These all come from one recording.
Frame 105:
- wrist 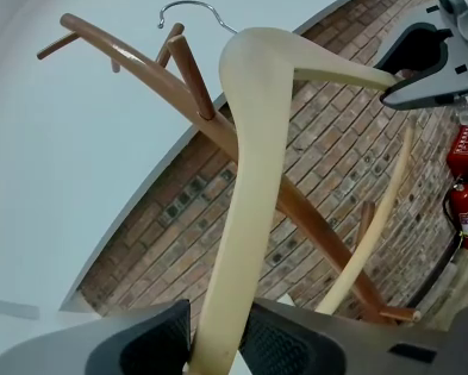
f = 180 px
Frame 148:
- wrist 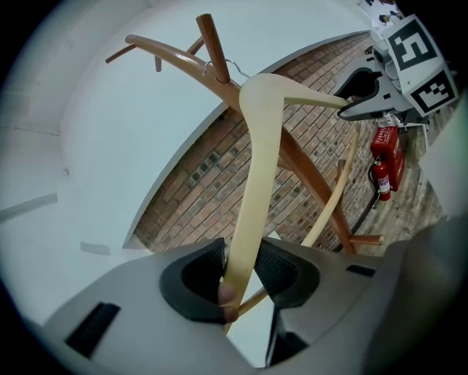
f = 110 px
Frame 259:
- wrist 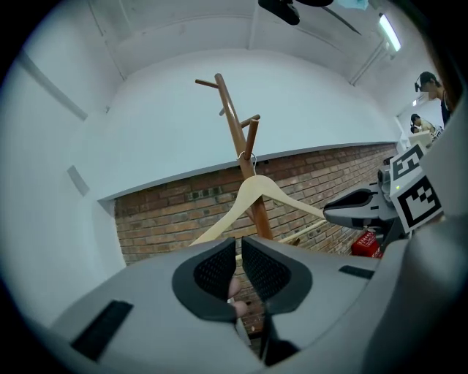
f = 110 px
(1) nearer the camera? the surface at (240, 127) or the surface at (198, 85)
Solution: The surface at (240, 127).
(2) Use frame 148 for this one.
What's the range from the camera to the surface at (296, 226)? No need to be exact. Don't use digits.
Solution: Sixty-three centimetres.
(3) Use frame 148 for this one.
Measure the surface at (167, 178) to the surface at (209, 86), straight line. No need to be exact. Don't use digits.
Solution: Fifty-seven centimetres.
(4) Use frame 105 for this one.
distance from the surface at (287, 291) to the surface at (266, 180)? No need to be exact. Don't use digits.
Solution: Seventy-two centimetres.
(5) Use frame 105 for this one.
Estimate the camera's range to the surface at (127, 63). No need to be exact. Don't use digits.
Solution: Twenty-one centimetres.
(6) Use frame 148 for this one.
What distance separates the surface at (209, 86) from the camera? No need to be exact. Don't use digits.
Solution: Thirteen centimetres.
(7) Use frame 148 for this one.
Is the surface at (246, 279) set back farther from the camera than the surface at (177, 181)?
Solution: No.
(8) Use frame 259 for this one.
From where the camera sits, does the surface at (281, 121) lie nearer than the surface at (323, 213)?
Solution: No.
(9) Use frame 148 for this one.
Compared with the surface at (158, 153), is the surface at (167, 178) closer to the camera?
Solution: No.
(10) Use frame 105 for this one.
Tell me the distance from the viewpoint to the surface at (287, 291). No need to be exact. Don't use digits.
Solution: Sixty-four centimetres.
